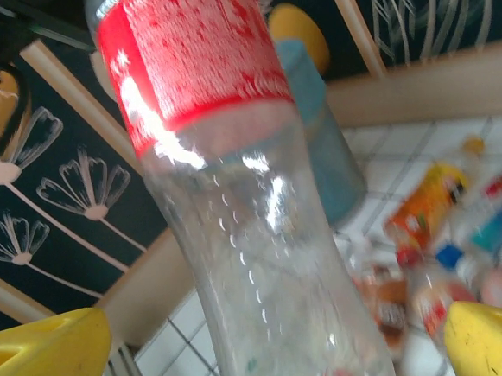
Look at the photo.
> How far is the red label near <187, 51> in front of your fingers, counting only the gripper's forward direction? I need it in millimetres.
43 mm
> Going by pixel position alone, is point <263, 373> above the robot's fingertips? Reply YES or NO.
NO
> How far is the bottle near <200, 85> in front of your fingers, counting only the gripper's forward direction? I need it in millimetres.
38 mm
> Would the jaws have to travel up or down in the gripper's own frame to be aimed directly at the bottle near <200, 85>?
up
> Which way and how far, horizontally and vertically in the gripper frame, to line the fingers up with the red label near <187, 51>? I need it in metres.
left by 0.026 m, up by 0.066 m
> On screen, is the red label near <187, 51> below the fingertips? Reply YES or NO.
NO
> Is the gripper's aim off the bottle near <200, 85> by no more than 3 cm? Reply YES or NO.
NO
